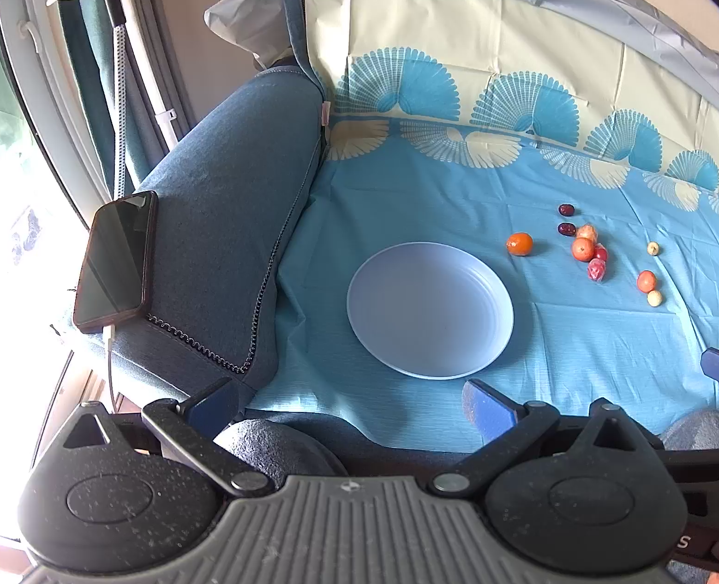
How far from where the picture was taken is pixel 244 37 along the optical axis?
1.837 ft

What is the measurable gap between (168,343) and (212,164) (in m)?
0.229

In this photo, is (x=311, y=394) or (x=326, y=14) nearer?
(x=311, y=394)

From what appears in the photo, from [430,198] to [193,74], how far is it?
2.701 feet

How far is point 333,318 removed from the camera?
1.306 feet

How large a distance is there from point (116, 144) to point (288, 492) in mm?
775

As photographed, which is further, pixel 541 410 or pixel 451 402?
pixel 451 402

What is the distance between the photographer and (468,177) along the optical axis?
589 millimetres

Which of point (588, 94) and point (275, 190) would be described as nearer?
point (275, 190)

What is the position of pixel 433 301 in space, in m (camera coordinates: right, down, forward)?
(0.089, 0.012, 0.411)

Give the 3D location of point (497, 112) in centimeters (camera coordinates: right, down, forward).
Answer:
(29.8, -38.6, 62.5)

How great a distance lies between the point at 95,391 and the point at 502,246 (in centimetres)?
112.2

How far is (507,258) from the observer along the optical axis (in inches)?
18.34

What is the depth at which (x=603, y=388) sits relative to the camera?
32.6 centimetres

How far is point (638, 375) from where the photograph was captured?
0.329m

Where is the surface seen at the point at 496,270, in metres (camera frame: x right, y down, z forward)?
(0.190, -0.030, 0.451)

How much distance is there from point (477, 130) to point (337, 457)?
683mm

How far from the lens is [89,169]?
0.753m

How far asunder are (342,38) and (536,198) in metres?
0.495

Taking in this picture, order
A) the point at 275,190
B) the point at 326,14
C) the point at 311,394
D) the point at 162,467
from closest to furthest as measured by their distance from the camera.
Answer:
the point at 162,467 → the point at 311,394 → the point at 275,190 → the point at 326,14

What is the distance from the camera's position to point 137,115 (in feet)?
2.120

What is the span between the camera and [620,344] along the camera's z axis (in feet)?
1.181

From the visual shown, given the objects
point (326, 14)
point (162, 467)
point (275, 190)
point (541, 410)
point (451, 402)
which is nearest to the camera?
point (162, 467)
